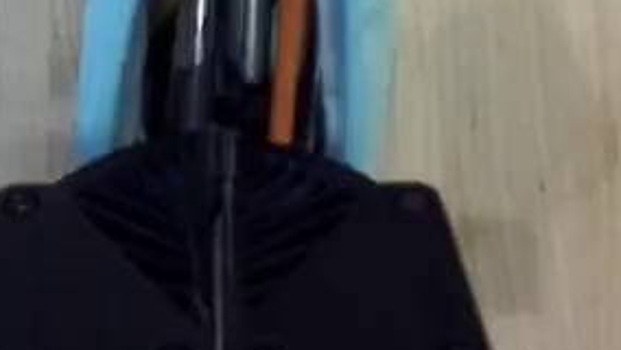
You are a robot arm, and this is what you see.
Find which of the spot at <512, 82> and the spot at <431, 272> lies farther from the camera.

spot at <512, 82>

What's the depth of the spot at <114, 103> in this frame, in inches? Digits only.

8.4

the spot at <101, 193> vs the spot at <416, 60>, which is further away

spot at <416, 60>

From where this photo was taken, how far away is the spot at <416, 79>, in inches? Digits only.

11.2

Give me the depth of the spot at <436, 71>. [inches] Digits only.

11.2

